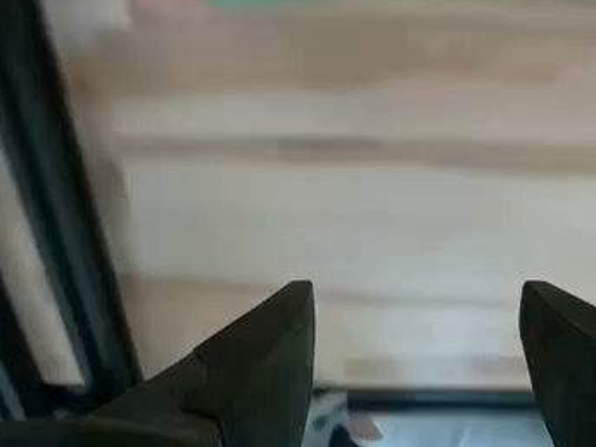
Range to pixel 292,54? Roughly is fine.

Roughly 9 in

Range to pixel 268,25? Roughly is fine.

Roughly 8 in

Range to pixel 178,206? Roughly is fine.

Roughly 10 in

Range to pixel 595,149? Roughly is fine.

Roughly 9 in

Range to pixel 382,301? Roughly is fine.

Roughly 11 in

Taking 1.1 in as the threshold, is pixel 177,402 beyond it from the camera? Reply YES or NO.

YES

